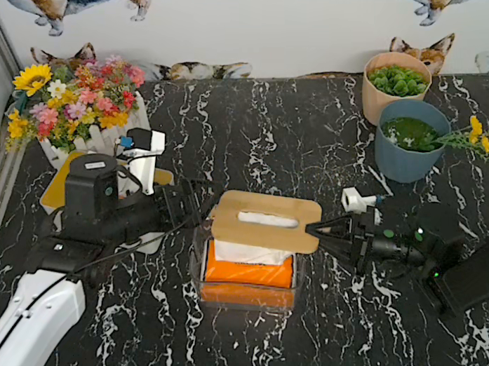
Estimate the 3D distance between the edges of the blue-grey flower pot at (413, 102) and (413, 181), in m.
0.158
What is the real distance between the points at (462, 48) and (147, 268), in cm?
85.8
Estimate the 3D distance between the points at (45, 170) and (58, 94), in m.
0.207
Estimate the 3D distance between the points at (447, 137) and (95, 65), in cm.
67.8
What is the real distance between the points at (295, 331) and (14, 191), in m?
0.617
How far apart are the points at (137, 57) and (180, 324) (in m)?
0.608
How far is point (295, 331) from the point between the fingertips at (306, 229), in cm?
18.2
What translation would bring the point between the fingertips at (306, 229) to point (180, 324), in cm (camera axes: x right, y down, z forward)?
-20.7, 16.8, 4.2
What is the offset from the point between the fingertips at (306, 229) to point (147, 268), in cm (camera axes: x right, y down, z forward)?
-27.5, 9.3, 11.0
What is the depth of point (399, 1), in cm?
111.2
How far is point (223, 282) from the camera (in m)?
0.855
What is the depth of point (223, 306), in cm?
89.7
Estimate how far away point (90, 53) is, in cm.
122.0
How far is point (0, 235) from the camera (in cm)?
99.7
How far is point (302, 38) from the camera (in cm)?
121.6
